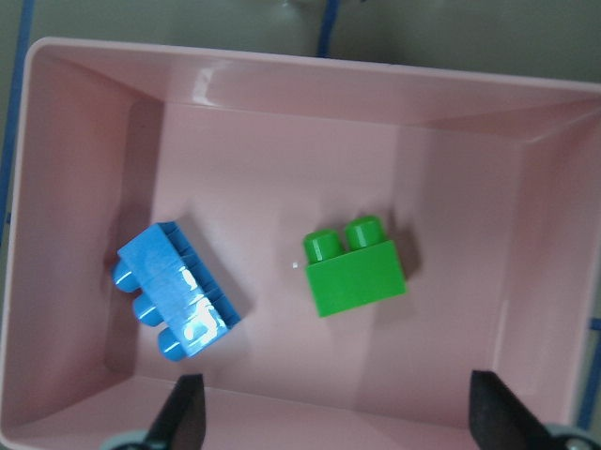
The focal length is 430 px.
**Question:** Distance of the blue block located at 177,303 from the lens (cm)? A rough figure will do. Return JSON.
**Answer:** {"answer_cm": 31}

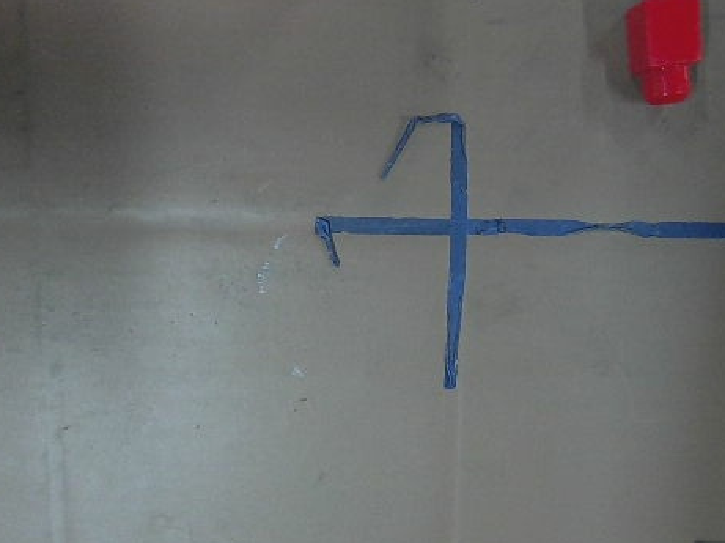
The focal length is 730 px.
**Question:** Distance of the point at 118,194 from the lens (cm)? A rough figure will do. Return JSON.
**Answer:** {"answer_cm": 45}

